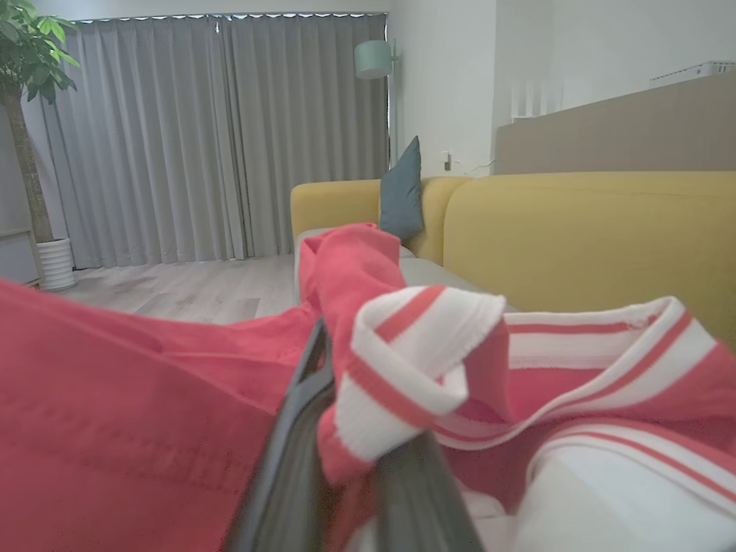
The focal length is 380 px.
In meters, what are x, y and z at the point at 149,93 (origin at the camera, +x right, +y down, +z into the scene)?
(-1.853, -1.560, 3.101)

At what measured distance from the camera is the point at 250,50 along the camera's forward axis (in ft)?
10.491

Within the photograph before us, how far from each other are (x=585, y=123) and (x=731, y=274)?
2.801 feet

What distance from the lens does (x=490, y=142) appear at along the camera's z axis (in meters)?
1.788

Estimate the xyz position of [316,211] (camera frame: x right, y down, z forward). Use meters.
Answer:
(-0.381, -0.469, 2.762)

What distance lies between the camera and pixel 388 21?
3.308 m

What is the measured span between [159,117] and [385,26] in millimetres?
2127

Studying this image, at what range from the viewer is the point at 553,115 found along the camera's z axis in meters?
1.383

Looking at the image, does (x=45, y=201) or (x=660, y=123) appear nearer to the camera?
(x=660, y=123)

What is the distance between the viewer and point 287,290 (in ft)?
7.868

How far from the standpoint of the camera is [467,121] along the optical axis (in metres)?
2.005

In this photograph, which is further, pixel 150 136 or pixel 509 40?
pixel 150 136

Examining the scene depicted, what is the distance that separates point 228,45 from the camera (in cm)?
315.6

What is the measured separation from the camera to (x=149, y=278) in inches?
113.23

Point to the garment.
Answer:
[85, 399]

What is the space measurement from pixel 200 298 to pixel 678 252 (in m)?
2.306

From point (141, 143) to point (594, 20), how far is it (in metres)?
3.310

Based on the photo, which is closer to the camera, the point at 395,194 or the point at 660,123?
the point at 660,123
